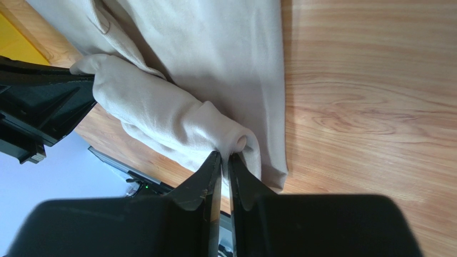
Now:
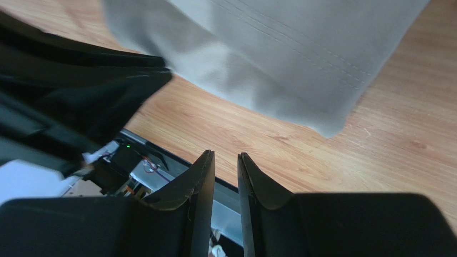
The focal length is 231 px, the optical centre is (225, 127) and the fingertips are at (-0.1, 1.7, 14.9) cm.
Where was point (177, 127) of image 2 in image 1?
[180, 174]
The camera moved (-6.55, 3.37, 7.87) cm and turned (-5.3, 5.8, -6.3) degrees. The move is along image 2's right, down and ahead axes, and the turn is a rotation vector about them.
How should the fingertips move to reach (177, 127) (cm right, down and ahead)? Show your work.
In image 1: (180, 174)
Lens distortion: small
With the camera's turn undone = (180, 174) rotated by (5.3, -5.8, 6.3) degrees = (152, 147)
Parallax in x = 152 − 177 = -25 px
Pixels from centre = 152 − 225 = -73 px
Depth = (focal length × move right − pixels from centre × move ahead) / parallax = (231 × (-6.55) − (-73) × 7.87) / (-25) = (-1513.05 − (-574.51)) / (-25) = -938.54 / (-25) = 37.5 cm
Right of the camera = (x − centre x) × depth / focal length = (177 − 225) × 37.5 / 231 = -7.8 cm
Down from the camera = (y − centre y) × depth / focal length = (127 − 127) × 37.5 / 231 = 0.0 cm
Offset = (right, down, depth) − fingertips = (-7.8, 0.0, 37.5) − (-0.1, 1.7, 14.9) = (-7.7, -1.7, 22.6) cm
Between the fingers? no
